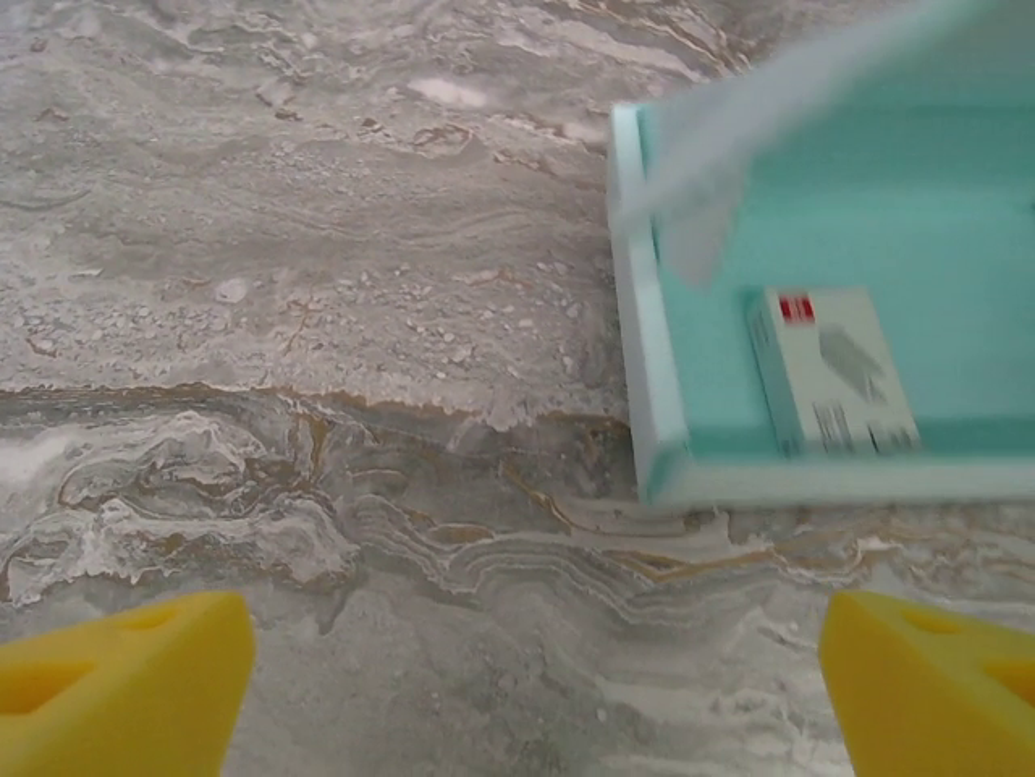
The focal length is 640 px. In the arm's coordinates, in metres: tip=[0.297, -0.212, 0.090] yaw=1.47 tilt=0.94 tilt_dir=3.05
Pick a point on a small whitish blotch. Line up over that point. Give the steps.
Small whitish blotch: pixel (232, 290)
Spot straight below the gripper: (538, 668)
Offset right in the picture ≈ -0.102 m
Offset up in the picture ≈ 0.116 m
Picture right, in the arm's axes = (cos(yaw), sin(yaw)) = (cos(1.47), sin(1.47)) = (0.101, 0.995)
Picture up, in the arm's axes = (-sin(yaw), cos(yaw)) = (-0.995, 0.101)
Move = offset right × picture right + offset up × picture up = -0.102 × (0.101, 0.995) + 0.116 × (-0.995, 0.101) = (-0.126, -0.090) m
Goal = tip + move = (0.297, -0.212) + (-0.126, -0.090) = (0.171, -0.302) m
Length of the move = √((-0.126)² + (-0.090)²) = 0.155 m
Lined up before moving (within 0.02 m)? 0.155 ≥ 0.02, so no
